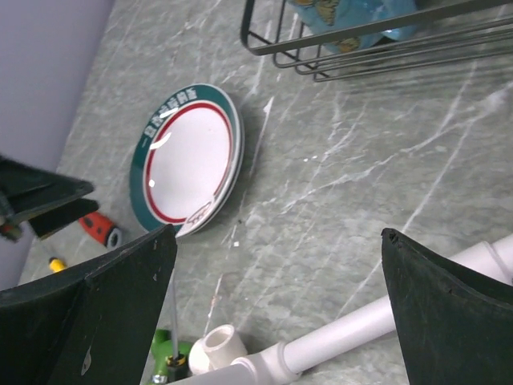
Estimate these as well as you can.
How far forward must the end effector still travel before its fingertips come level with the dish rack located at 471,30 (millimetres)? Close to 219 millimetres.
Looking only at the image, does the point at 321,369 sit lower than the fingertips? Yes.
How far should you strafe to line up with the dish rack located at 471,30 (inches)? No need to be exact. From here, 6 inches right.
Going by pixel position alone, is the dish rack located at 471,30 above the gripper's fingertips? Yes.
